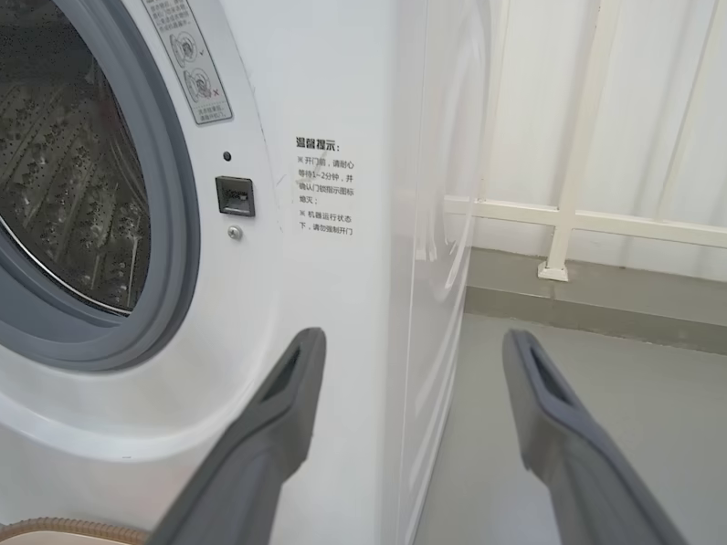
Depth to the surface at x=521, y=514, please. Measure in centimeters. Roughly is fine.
Maybe 58 centimeters.

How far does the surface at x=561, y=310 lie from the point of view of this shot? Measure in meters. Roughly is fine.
1.01 meters.

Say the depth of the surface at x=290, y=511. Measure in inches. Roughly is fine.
Roughly 13 inches.

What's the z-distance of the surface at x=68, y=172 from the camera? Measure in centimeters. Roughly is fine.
Looks like 65 centimeters.

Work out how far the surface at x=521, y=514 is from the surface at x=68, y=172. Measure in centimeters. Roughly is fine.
78 centimeters

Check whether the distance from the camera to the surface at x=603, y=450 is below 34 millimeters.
nope

